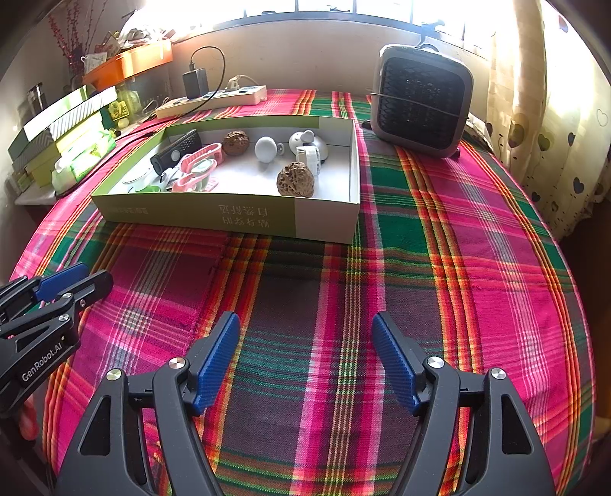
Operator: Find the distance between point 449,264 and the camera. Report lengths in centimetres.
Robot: approximately 14.2 centimetres
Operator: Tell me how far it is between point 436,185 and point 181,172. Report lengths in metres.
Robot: approximately 0.257 metres
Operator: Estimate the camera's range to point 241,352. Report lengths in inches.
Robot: approximately 4.4 inches
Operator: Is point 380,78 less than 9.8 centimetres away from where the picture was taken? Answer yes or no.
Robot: no
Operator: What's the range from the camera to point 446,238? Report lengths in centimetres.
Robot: approximately 15.7 centimetres
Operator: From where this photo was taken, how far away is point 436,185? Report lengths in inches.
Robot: approximately 7.9 inches
